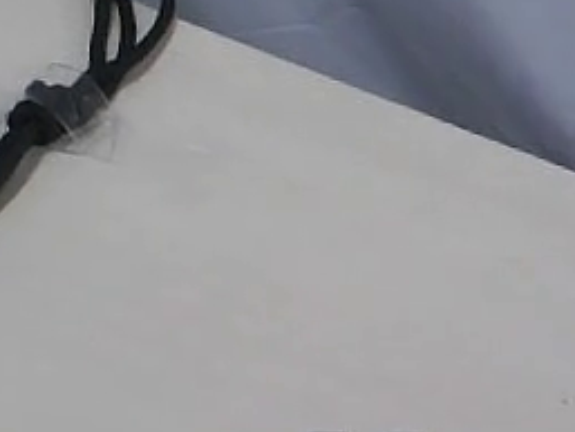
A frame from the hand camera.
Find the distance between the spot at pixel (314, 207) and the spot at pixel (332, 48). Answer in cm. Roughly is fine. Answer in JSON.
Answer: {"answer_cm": 48}
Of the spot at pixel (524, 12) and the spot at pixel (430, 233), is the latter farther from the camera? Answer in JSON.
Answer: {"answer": false}
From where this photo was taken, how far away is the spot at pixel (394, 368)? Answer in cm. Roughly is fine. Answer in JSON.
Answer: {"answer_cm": 48}
